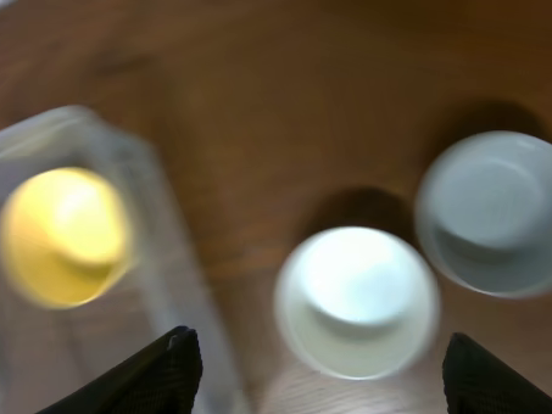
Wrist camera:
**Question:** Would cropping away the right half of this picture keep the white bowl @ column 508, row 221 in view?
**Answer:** no

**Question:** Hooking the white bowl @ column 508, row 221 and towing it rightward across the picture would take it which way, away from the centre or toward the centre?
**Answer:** away from the centre

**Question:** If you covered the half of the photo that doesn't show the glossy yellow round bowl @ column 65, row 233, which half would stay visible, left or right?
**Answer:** left

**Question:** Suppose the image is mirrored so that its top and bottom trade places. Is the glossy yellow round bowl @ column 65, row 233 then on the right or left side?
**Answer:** left

